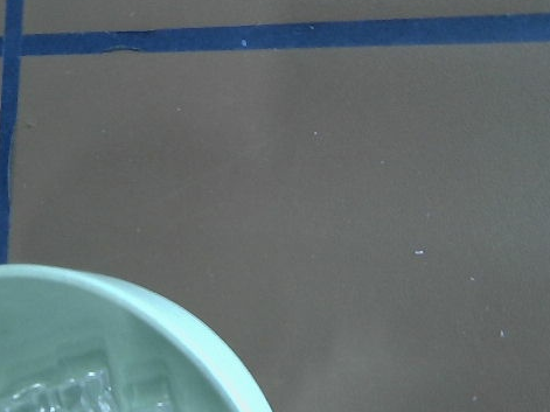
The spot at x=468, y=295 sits 20 cm from the camera.
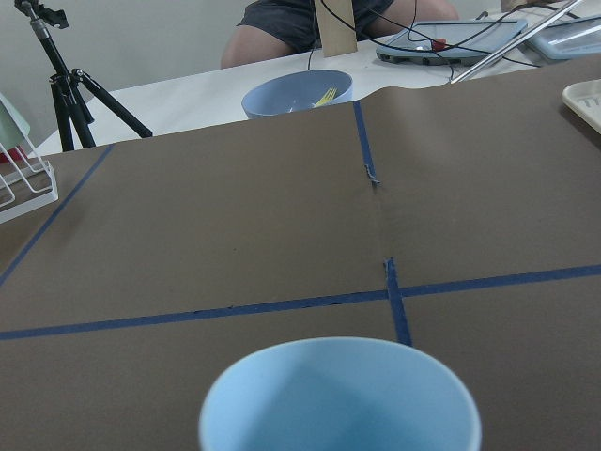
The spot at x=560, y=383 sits 26 cm from the camera.
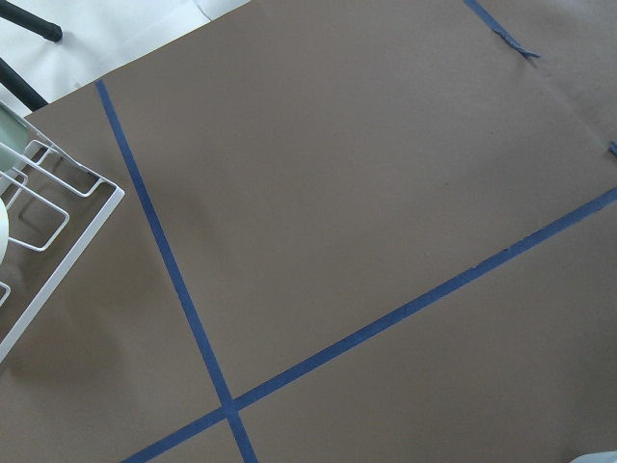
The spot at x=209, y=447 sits 36 cm from the camera.
